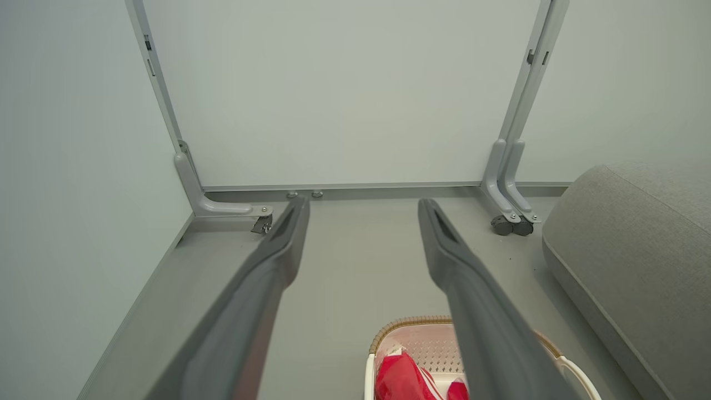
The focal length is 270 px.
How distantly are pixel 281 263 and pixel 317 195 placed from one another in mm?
879

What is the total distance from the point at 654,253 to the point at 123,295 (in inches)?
35.80

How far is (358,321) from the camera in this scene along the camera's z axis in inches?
23.35

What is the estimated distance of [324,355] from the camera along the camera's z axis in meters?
0.53

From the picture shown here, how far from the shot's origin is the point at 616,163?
1.758 ft

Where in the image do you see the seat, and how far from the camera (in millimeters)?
[639,249], 437 millimeters

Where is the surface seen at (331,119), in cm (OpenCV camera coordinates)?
(-7.1, -20.3, 77.1)

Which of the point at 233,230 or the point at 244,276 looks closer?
the point at 244,276

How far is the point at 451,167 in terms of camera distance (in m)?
0.90

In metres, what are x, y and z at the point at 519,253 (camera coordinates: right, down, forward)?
(0.465, 0.178, 0.770)

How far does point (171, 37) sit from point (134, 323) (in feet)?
2.13

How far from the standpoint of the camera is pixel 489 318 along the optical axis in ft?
0.21

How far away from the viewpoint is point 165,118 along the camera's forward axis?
0.61 metres

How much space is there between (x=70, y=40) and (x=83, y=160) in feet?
0.58

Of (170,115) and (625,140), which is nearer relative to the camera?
(170,115)

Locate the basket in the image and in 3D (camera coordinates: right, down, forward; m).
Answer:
(411, 322), at (0.090, 0.216, 0.444)

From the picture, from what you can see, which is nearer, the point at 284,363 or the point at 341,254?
the point at 284,363

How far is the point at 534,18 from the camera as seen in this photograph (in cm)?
67.8

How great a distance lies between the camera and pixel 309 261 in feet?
2.38
